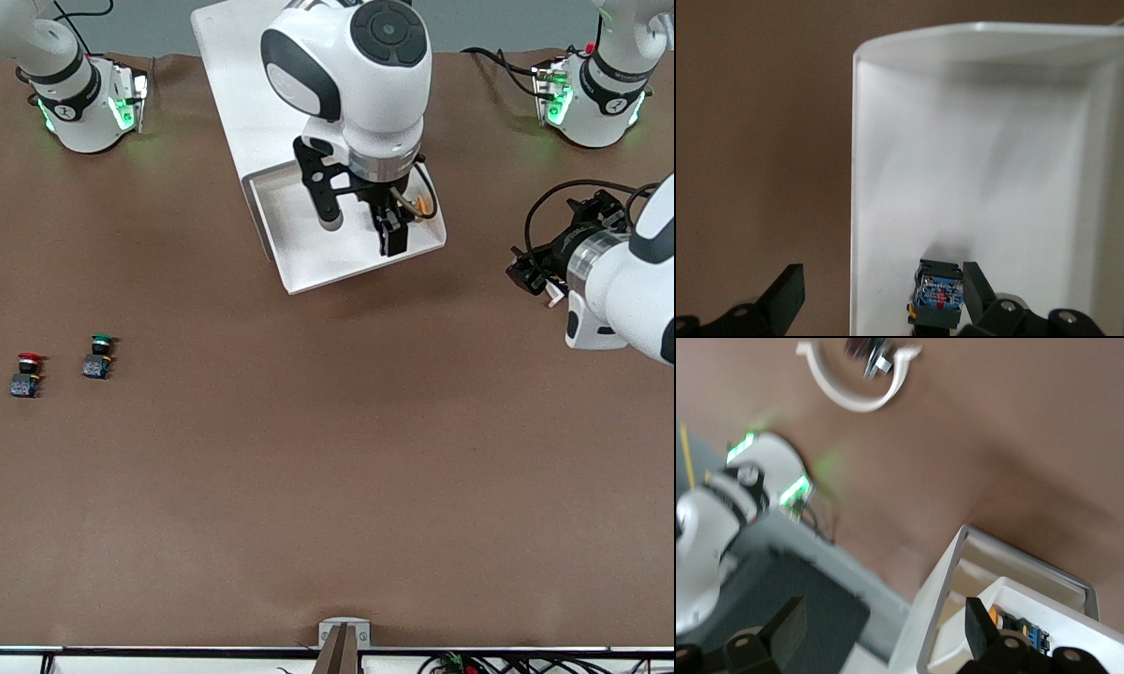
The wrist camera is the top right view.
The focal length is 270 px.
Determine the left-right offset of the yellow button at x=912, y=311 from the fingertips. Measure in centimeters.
right by 2.2 cm

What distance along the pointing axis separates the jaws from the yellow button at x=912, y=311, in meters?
0.090 m

